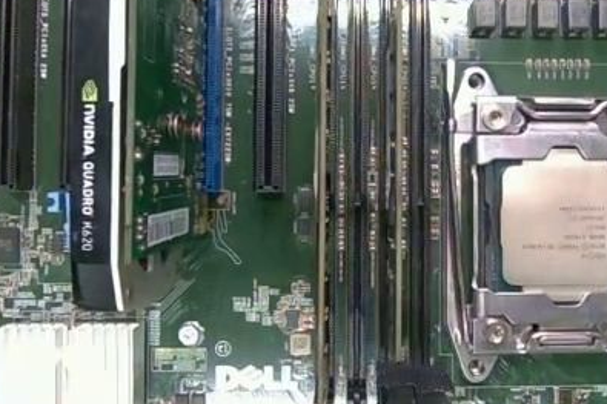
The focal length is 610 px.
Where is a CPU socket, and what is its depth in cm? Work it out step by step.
Position in the image: (561, 257)
Opposite edges: (561, 99), (563, 351)
Span in the image = sqrt((563 - 561)^2 + (351 - 99)^2) = 252 px
Physical span: about 8.2 cm
Depth = focal length * physical span / span in the image = 610 * 8.2 / 252 = 19.8 cm
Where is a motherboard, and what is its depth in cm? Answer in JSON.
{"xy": [291, 91], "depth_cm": 20.1}
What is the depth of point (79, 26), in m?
0.130
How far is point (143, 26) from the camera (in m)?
0.135
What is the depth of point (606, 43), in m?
0.206
